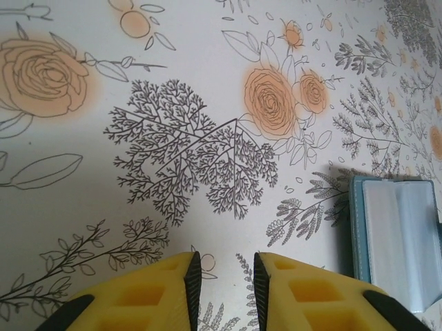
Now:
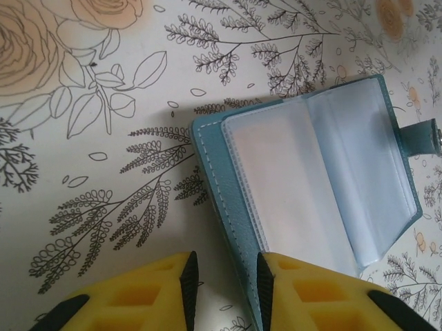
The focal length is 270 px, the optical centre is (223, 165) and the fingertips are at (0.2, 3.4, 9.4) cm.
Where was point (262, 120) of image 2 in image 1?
[376, 187]
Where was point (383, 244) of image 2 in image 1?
[426, 301]
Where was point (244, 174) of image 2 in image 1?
[368, 216]
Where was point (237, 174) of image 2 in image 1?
[365, 215]
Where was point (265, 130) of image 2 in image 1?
[377, 194]
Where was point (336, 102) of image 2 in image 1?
[409, 190]
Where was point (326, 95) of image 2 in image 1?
[404, 184]
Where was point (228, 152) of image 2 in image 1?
[363, 200]
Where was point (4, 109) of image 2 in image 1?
[272, 141]
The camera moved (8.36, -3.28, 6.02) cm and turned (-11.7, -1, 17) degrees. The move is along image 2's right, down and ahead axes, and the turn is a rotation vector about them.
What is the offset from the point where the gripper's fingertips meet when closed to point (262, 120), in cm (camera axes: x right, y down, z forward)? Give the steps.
Match in image 1: (376, 187)
Lens distortion: small
With the camera's turn undone = (376, 187) rotated by (11.7, 1, -17) degrees = (377, 84)
Shift in x = 377 - 262 = 115 px
Pixels from centre = 377 - 223 = 154 px
Depth = (focal length * move right - pixels from centre * move ahead) / shift = (270 * 8.36 - 154 * 6.02) / 115 = (2257.2 - 927.08) / 115 = 1330.12 / 115 = 11.6 cm
Right of the camera = (x - centre x) * depth / focal length = (262 - 223) * 11.6 / 270 = 1.7 cm
Down from the camera = (y - centre y) * depth / focal length = (120 - 165) * 11.6 / 270 = -1.9 cm
From the fingertips = (right, down, depth) - fingertips = (1.7, -1.9, 11.6) - (0.2, 3.4, 9.4) = (1.5, -5.3, 2.2) cm
If I closed now, would that point be between the fingertips? no
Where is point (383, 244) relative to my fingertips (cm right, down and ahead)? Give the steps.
Match in image 1: (426, 301)
Lens distortion: small
With the camera's turn undone = (426, 301) rotated by (11.7, 1, -17) degrees = (444, 178)
Shift in y = 178 - 244 = -66 px
Pixels from centre = 178 - 165 = 13 px
Depth = (focal length * move down - pixels from centre * move ahead) / shift = (270 * (-3.28) - 13 * 6.02) / (-66) = (-885.6 - 78.26) / (-66) = -963.86 / (-66) = 14.6 cm
Right of the camera ~ 8.8 cm
Down from the camera ~ 4.3 cm
From the fingertips = (right, down, depth) - fingertips = (8.8, 4.3, 14.6) - (0.2, 3.4, 9.4) = (8.6, 0.9, 5.2) cm
If I closed now, would that point be between the fingertips? no
